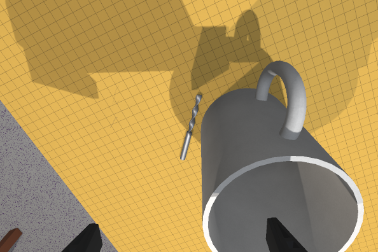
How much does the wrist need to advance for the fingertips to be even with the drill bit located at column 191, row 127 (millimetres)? 113mm
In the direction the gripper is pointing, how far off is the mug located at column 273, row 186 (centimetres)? 7.7cm
